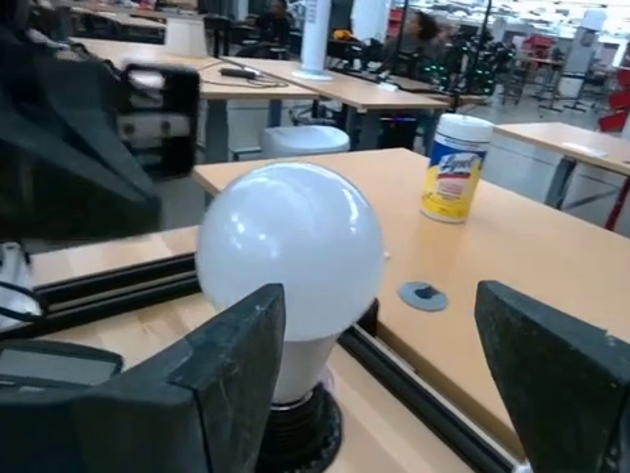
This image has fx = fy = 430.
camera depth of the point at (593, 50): 15.9 feet
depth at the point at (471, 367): 1.6 feet
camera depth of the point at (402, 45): 11.7 feet
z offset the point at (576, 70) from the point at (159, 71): 15.6 feet
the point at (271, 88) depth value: 6.6 feet
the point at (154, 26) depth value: 10.9 feet
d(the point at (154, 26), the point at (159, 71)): 12.0 feet
